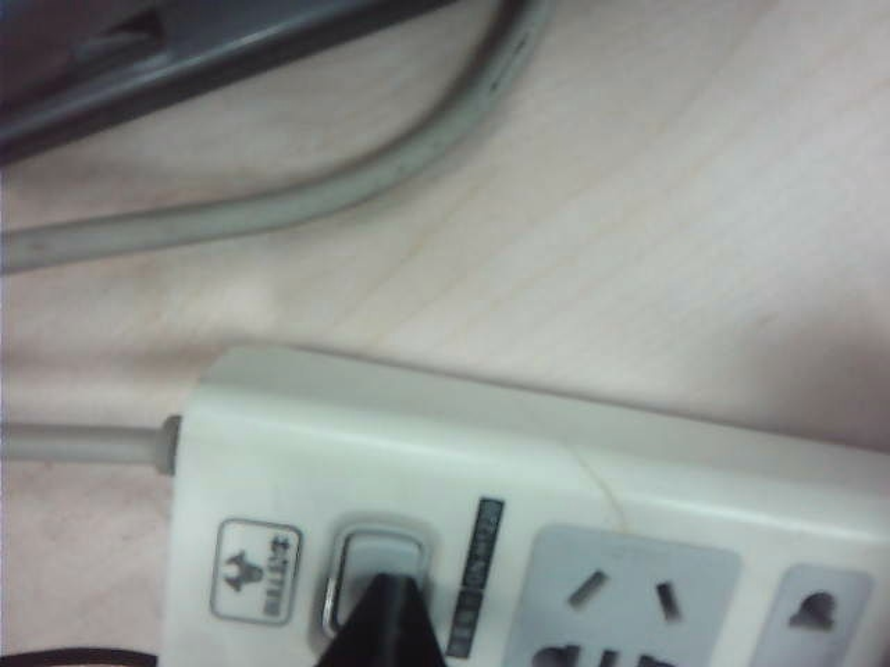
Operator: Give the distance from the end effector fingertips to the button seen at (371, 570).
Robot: Around 0.2 inches, I'd say.
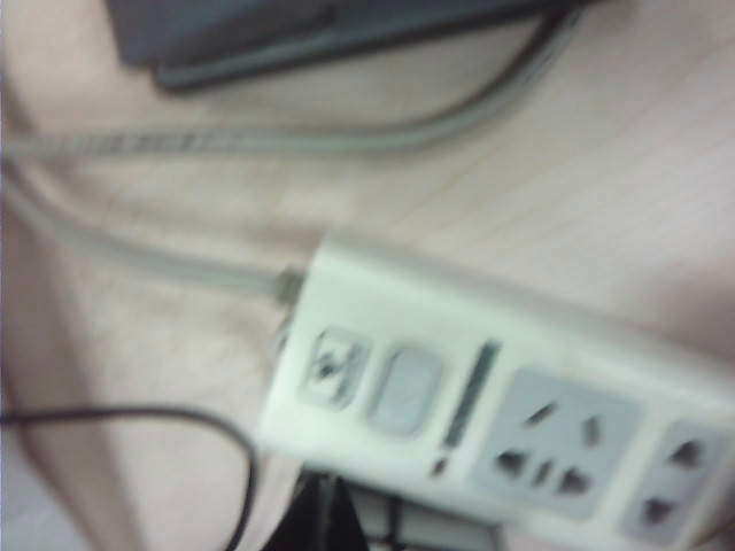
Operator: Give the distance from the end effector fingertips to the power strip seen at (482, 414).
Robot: Around 2.0 inches, I'd say.
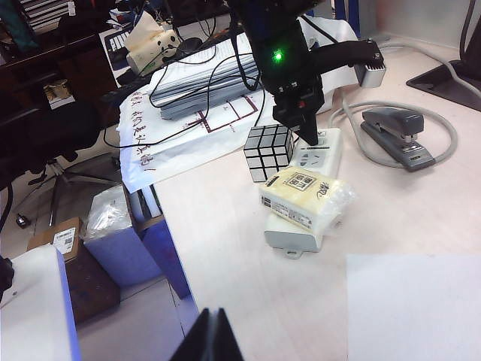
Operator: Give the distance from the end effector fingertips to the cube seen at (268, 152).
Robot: Around 14.1 inches, I'd say.
